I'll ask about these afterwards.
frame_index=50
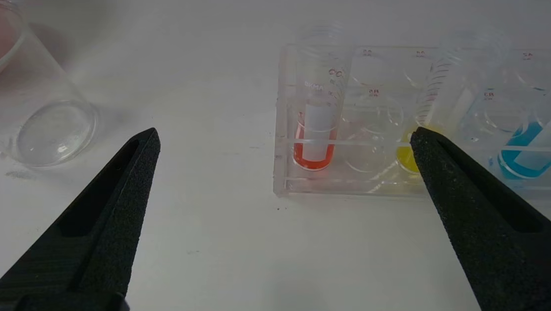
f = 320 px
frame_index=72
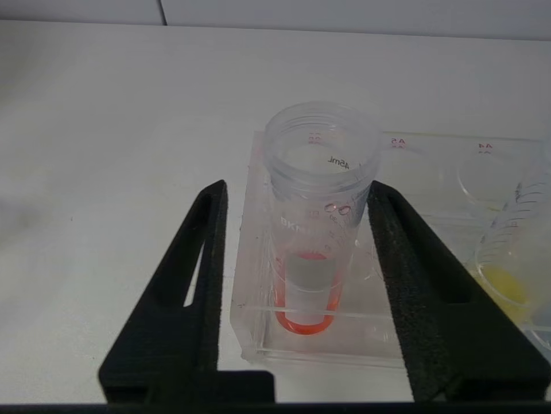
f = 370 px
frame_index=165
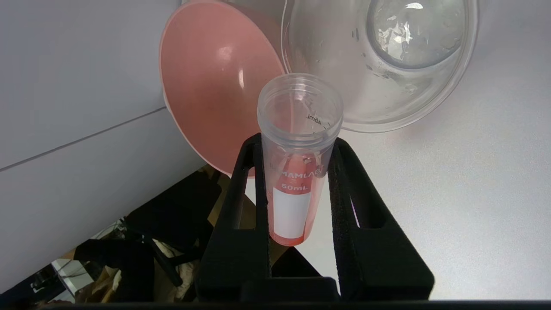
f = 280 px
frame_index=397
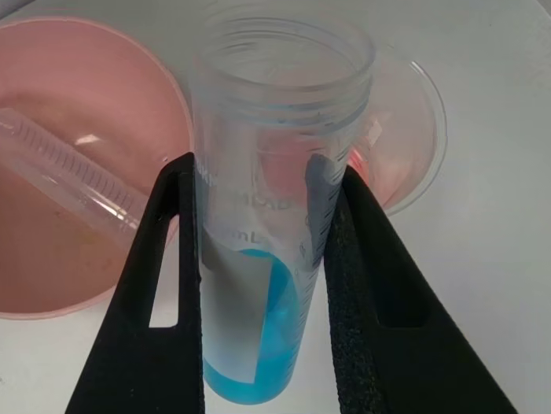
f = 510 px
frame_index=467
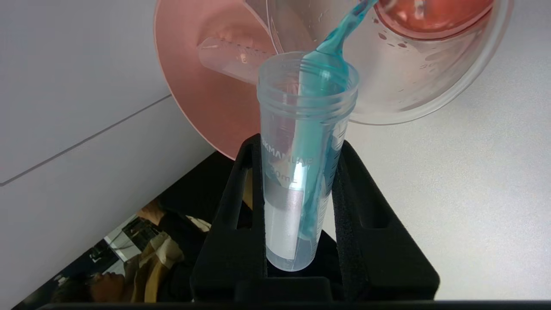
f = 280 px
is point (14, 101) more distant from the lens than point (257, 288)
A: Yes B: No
A
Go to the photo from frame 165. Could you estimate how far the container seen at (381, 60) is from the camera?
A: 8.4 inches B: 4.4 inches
A
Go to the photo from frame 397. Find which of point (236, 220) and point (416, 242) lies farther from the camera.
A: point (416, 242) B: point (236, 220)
A
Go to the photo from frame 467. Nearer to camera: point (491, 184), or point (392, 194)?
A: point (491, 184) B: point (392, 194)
A
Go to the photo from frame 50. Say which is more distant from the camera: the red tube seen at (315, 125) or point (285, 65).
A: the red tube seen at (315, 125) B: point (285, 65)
B
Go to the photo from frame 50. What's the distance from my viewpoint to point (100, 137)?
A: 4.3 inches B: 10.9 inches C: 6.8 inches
B
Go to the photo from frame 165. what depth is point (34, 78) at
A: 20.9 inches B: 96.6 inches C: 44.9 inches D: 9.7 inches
D
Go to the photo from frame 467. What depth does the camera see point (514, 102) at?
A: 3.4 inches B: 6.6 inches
B
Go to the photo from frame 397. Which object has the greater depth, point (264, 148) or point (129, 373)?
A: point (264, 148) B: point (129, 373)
A
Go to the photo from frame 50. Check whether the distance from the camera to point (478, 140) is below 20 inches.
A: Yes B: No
A
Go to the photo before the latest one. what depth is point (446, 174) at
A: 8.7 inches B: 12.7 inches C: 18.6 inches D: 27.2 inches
B
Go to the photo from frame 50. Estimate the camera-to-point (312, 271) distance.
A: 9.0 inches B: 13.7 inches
A
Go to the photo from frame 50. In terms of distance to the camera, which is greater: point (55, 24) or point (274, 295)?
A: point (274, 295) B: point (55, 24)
B
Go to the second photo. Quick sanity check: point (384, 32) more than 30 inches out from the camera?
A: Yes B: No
B
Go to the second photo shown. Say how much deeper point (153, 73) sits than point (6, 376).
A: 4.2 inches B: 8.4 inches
A
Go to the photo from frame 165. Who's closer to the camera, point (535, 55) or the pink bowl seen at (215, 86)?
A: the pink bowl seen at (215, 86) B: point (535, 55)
B
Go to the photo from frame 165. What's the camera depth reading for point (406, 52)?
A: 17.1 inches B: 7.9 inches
B
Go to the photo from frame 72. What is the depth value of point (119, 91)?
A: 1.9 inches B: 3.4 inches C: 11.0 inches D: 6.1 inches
C
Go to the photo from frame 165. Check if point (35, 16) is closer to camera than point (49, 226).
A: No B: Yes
B
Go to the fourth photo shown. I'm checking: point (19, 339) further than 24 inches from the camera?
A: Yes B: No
B
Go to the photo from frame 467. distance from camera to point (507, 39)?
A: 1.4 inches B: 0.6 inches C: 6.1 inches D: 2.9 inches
C
